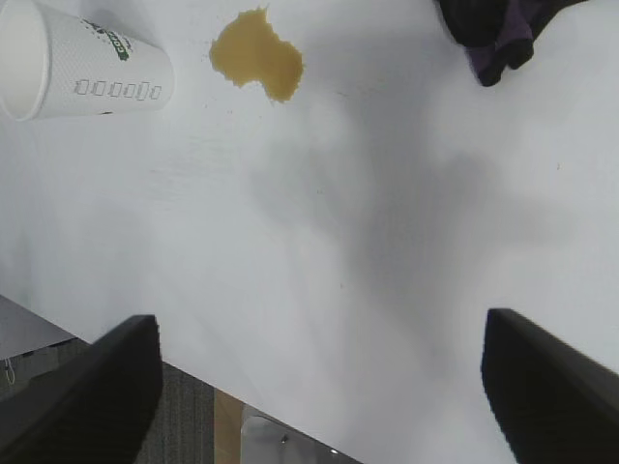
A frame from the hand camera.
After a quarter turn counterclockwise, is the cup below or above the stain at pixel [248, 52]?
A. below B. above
A
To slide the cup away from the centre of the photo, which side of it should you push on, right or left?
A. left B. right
B
